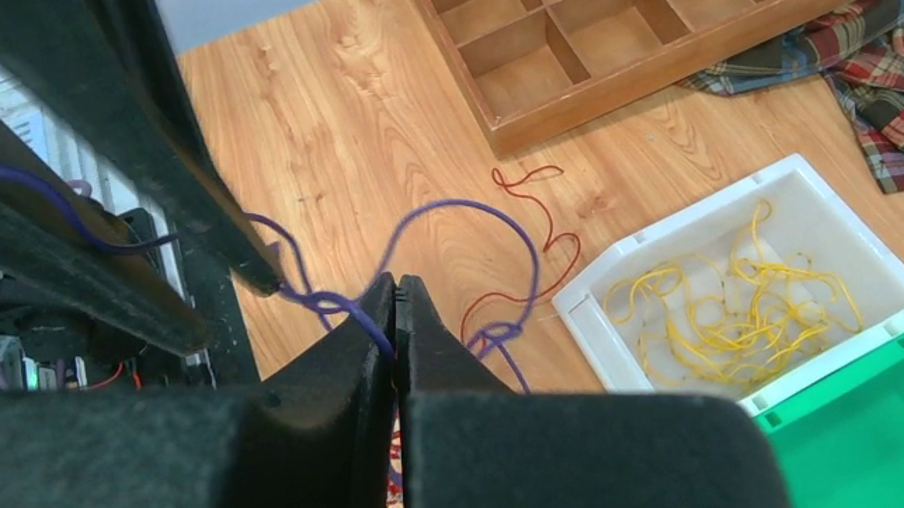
For a narrow frame that holds only half the photo, left or right, which half should go in so the white bin @ (813, 226) is included?
Answer: Right
Which image direction, right or left, takes a centred tool toward the white bin @ (813, 226)?
Answer: Right
